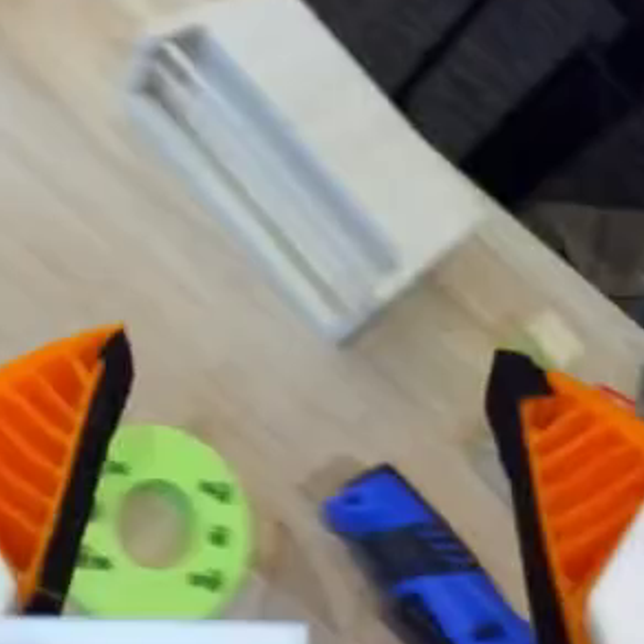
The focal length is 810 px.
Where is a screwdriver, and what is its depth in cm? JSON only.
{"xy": [444, 589], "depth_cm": 37.3}
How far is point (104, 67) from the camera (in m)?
0.46
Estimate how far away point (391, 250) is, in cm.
42.7
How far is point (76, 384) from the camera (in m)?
0.17
